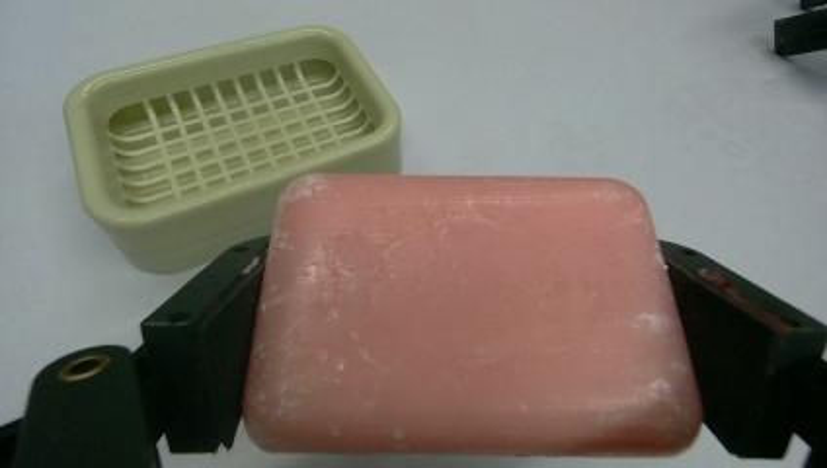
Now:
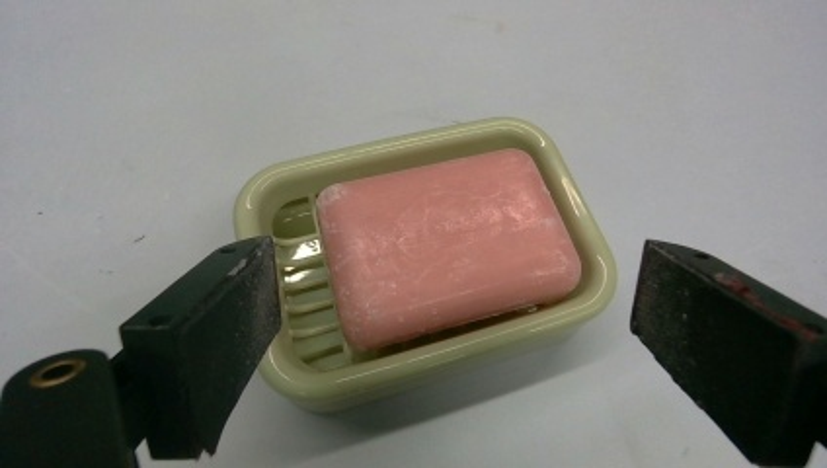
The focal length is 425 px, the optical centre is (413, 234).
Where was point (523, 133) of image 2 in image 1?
[330, 38]
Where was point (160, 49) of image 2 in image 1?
[0, 20]
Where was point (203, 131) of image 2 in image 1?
[49, 80]
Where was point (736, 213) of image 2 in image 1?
[525, 94]
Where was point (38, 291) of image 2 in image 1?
out of view
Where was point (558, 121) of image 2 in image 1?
[377, 46]
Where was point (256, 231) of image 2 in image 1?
[86, 120]
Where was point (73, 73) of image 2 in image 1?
out of view
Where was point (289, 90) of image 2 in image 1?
[134, 44]
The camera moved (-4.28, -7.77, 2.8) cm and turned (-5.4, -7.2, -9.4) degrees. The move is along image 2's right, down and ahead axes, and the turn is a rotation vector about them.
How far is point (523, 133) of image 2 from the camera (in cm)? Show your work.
Match in image 1: (330, 38)
Lens distortion: small
Without the rotation = (330, 38) rotated by (5.4, 7.2, 9.4) degrees = (419, -17)
Parallax in y = -17 − 133 = -150 px
Pixels from centre = -17 − 234 = -251 px
Depth = (focal length × move down − pixels from centre × move ahead) ÷ parallax = (425 × (-7.77) − (-251) × 2.8) ÷ (-150) = (-3302.25 − (-702.8)) ÷ (-150) = -2599.45 ÷ (-150) = 17.3 cm
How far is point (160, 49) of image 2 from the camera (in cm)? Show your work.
Match in image 1: (0, 20)
Lens distortion: small
Without the rotation = (0, 20) rotated by (5.4, 7.2, 9.4) degrees = (113, -66)
Parallax in y = -66 − 49 = -115 px
Pixels from centre = -66 − 234 = -300 px
Depth = (focal length × move down − pixels from centre × move ahead) ÷ parallax = (425 × (-7.77) − (-300) × 2.8) ÷ (-115) = (-3302.25 − (-840)) ÷ (-115) = -2462.25 ÷ (-115) = 21.4 cm
